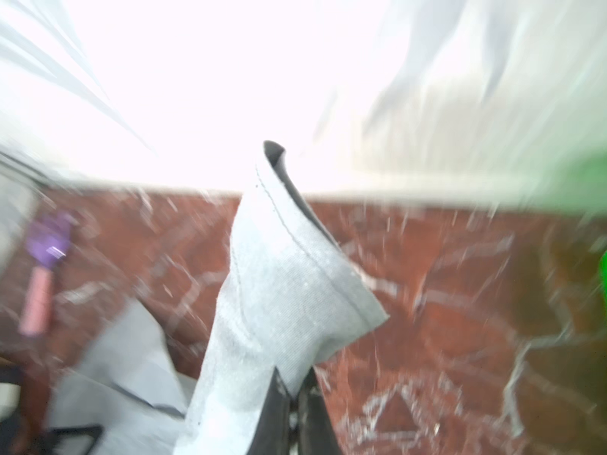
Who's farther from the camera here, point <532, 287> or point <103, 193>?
point <103, 193>

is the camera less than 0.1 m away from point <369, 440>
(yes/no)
no

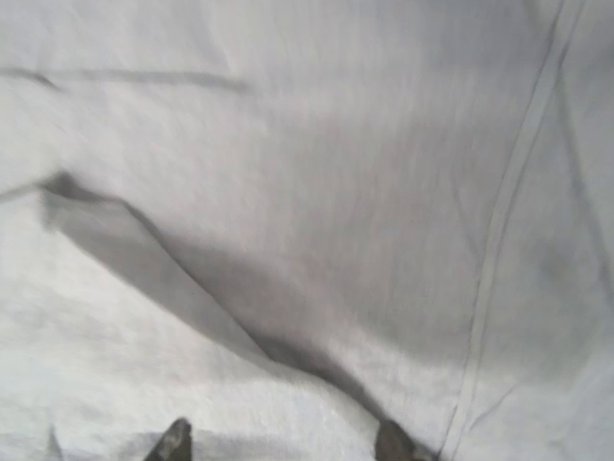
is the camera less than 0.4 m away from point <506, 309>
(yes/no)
yes

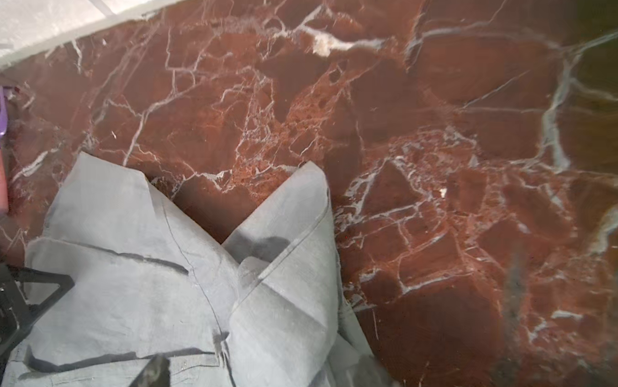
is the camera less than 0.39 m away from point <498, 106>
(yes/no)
yes

